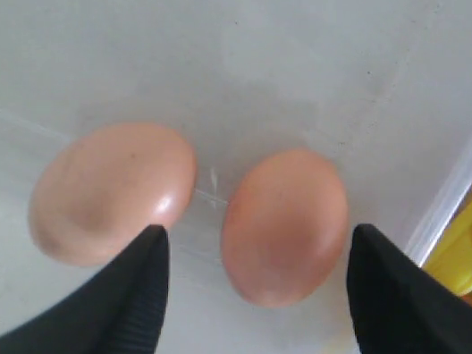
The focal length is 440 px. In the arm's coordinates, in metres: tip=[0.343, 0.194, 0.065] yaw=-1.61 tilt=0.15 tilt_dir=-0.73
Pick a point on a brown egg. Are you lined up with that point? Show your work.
Brown egg: at (123, 179)
Going straight down, the gripper lands at: (255, 226)
Offset right in the image ≈ -0.040 m
Offset up in the image ≈ 0.015 m
Image right, in the arm's axes = (cos(yaw), sin(yaw)) = (cos(-1.61), sin(-1.61)) = (-0.039, -0.999)
Image up, in the arm's axes = (-sin(yaw), cos(yaw)) = (0.999, -0.039)
Move = offset right × image right + offset up × image up = -0.040 × (-0.039, -0.999) + 0.015 × (0.999, -0.039) = (0.017, 0.039) m
Goal = tip + move = (0.343, 0.194) + (0.017, 0.039) = (0.360, 0.233) m
Distance to move = √(0.017² + 0.039²) = 0.043 m
Lined up (within 0.02 m)? 0.043 ≥ 0.02, so no
